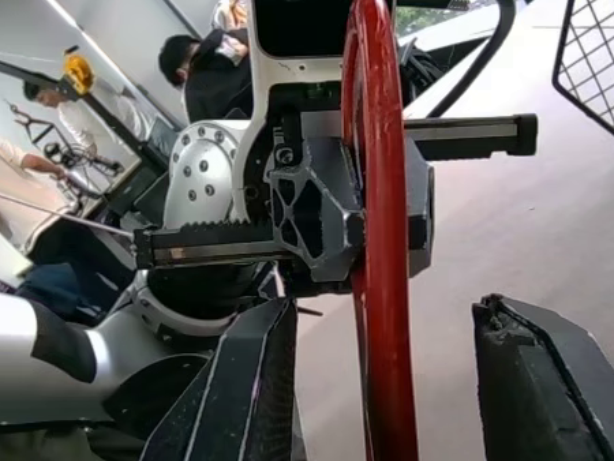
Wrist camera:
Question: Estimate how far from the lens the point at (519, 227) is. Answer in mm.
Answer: I'd estimate 343 mm.

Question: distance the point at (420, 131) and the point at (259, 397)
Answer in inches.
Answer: It's about 4.3 in.

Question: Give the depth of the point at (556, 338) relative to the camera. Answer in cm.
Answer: 7.2 cm from the camera.

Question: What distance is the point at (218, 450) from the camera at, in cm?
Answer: 6.1 cm or so.

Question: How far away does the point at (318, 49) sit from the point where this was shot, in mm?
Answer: Its depth is about 168 mm.

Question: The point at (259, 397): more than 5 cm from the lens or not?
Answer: yes

